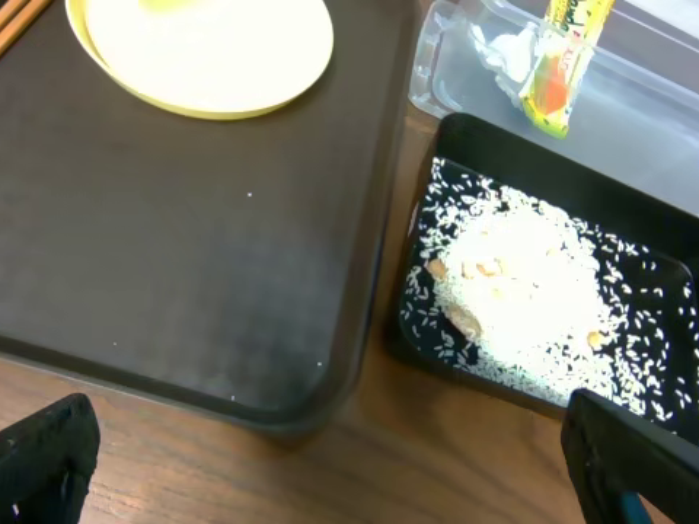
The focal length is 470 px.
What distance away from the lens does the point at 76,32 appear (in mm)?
304

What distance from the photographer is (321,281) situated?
0.976ft

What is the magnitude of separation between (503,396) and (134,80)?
1.045 ft

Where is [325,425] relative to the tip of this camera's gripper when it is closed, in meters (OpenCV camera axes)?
(-0.008, 0.058, 0.172)

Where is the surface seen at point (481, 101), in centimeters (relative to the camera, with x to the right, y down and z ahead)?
(11.0, -13.5, 40.1)

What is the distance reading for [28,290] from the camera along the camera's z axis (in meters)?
0.241

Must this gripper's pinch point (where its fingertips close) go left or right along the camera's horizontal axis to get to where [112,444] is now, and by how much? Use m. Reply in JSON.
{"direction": "left", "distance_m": 0.112}

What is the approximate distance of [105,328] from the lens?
0.807 ft

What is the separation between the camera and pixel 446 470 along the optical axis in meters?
0.279

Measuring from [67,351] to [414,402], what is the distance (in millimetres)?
197

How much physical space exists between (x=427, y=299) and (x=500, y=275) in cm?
6.3

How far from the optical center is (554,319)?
342 mm

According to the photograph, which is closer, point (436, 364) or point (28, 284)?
point (28, 284)

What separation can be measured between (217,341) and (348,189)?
0.139m

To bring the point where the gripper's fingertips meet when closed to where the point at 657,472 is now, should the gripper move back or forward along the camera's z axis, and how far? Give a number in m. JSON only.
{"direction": "back", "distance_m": 0.026}

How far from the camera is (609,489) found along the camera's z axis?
0.263ft

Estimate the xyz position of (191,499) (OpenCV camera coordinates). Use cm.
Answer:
(-7.9, 11.9, 23.0)

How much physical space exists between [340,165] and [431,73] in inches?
5.36

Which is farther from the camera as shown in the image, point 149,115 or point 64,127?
point 149,115

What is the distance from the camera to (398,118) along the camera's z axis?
373 millimetres

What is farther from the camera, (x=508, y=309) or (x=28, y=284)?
(x=508, y=309)

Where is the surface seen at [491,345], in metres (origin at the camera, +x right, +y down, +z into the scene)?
(0.093, 0.055, 0.317)

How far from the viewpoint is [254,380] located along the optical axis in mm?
261

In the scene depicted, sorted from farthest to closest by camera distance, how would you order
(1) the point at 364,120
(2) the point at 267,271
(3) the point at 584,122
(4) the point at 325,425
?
1. (3) the point at 584,122
2. (1) the point at 364,120
3. (2) the point at 267,271
4. (4) the point at 325,425

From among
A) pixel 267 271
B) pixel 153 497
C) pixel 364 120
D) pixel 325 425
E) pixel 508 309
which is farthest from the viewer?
pixel 364 120

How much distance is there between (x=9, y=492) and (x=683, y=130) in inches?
22.94

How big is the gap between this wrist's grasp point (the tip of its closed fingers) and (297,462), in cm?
17.6
